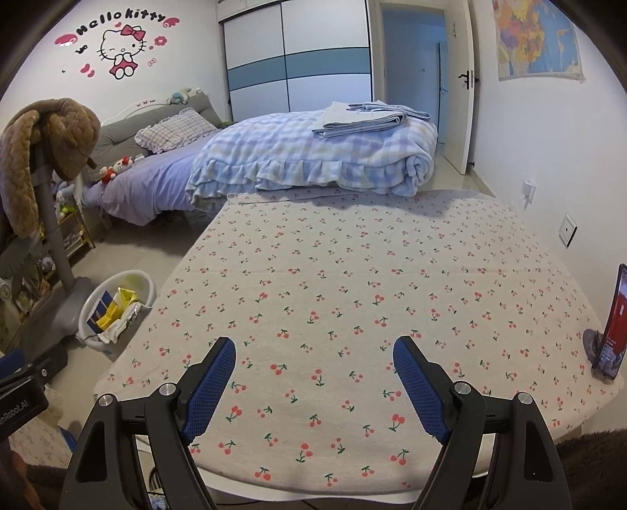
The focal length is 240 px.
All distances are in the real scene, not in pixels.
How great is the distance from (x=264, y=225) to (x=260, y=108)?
8.425 ft

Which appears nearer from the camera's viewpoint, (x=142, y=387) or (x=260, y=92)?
(x=142, y=387)

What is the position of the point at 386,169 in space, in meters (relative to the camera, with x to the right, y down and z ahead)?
(0.150, -0.228, 0.465)

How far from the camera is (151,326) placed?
0.277 metres

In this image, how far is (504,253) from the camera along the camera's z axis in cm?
35.6

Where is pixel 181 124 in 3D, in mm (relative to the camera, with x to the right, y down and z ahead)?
(-1076, -1211, 1435)

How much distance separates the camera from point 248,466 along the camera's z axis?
0.510ft

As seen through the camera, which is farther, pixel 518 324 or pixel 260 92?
pixel 260 92

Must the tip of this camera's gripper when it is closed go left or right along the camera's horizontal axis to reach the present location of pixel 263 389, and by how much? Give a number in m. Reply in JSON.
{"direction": "left", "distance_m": 0.052}

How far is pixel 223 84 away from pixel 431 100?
3070 millimetres

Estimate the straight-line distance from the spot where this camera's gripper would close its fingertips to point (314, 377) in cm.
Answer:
11.5

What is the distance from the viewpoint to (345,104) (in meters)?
0.599

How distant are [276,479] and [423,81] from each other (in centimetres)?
439.7

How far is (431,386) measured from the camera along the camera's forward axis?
0.235ft

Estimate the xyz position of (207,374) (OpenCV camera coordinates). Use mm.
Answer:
(-41, 37, 79)

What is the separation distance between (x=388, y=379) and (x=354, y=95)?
2.484 m

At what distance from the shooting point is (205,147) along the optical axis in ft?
2.032

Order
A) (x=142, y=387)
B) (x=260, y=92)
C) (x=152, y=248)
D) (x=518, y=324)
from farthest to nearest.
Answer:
(x=260, y=92)
(x=152, y=248)
(x=518, y=324)
(x=142, y=387)

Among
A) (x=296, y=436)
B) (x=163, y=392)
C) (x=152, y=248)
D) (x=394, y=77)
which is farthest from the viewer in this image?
(x=394, y=77)

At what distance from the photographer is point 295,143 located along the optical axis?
20.08 inches

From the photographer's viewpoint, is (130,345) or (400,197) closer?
(130,345)

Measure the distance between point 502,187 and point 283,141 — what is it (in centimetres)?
143.4

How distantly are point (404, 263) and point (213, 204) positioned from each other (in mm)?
628

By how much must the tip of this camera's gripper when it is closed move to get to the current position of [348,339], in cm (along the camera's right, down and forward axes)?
(3.6, 3.3, 12.9)

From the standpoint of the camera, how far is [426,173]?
0.436 m

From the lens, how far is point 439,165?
1951 millimetres

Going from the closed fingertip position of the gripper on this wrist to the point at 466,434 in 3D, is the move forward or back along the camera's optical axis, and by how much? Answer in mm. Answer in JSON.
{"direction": "back", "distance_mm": 81}
